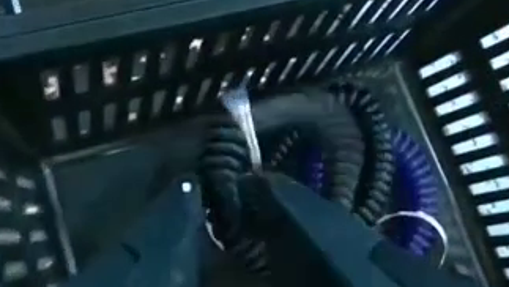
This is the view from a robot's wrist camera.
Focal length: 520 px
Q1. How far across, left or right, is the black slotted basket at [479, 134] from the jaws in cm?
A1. Right 15.1 centimeters.

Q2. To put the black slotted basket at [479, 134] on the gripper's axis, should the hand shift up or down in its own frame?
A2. Down.

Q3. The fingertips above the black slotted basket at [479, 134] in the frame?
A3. No.

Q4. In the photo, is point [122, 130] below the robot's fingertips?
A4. No.

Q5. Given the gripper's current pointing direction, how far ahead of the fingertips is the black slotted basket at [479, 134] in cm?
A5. 17.5 centimeters.

